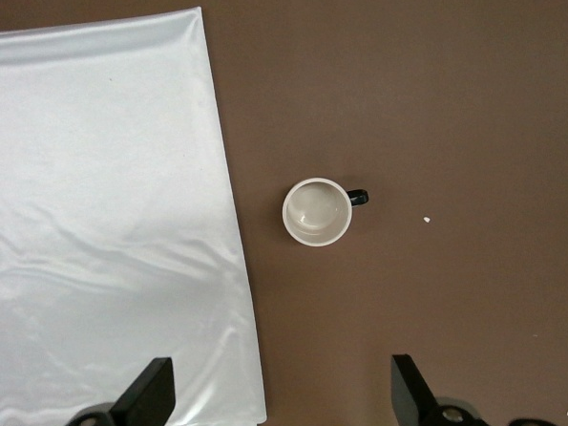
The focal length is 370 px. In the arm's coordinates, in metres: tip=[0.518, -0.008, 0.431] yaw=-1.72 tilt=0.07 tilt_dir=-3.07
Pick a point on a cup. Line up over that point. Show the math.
Cup: at (317, 208)
Where the gripper would land: (293, 215)
Offset right in the image: about 0.037 m
Offset up in the image: about 0.009 m
Image right, in the arm's axes = (cos(yaw), sin(yaw)) = (cos(-1.72), sin(-1.72)) = (-0.149, -0.989)
Image up, in the arm's axes = (-sin(yaw), cos(yaw)) = (0.989, -0.149)
Move = offset right * image right + offset up * image up = 0.037 * (-0.149, -0.989) + 0.009 * (0.989, -0.149) = (0.003, -0.038) m
New position = tip + move = (0.518, -0.008) + (0.003, -0.038) = (0.521, -0.046) m
Distance to move = sqrt(0.003^2 + (-0.038)^2) = 0.038 m
Lined up before moving (within 0.02 m)? 0.038 >= 0.02, so no
